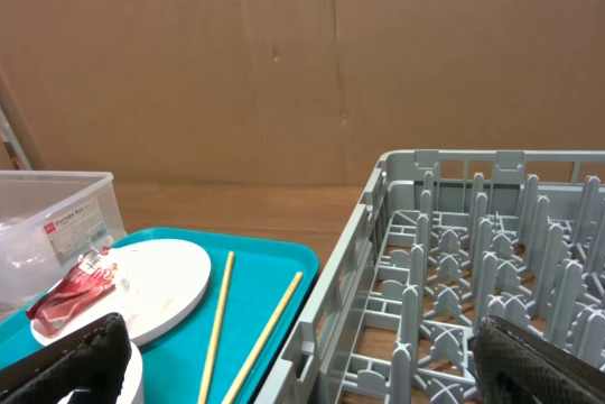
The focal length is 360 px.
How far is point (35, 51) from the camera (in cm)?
74.2
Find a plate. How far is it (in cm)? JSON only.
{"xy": [165, 264], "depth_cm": 45.7}
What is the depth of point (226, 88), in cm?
62.9
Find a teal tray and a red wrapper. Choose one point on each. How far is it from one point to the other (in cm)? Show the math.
Teal tray: at (270, 259), depth: about 45.4 cm
Red wrapper: at (85, 285), depth: about 40.7 cm
Gap in the image plane: about 20.6 cm
Depth gap = 45.4 - 40.7 = 4.7 cm
Straight-line distance = sqrt(gap in the image plane^2 + depth gap^2) = sqrt(20.6^2 + 4.7^2) = 21.1 cm
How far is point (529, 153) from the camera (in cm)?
41.4
